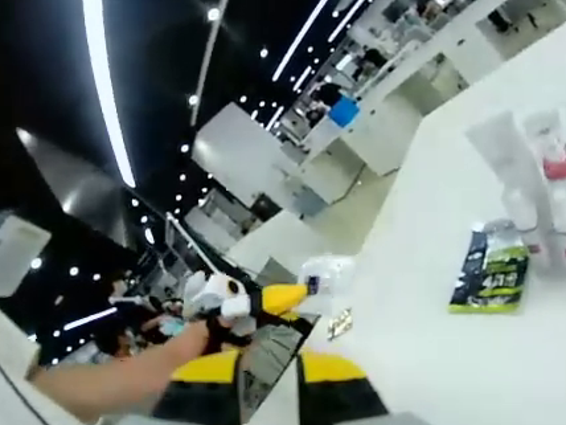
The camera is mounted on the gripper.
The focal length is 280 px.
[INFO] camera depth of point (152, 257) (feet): 14.9
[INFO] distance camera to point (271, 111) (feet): 16.8
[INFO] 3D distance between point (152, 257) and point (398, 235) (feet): 15.8
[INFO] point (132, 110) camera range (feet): 9.3
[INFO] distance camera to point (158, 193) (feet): 16.1
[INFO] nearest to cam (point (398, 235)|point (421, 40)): point (398, 235)
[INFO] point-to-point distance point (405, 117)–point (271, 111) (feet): 10.5
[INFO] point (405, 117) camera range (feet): 7.9
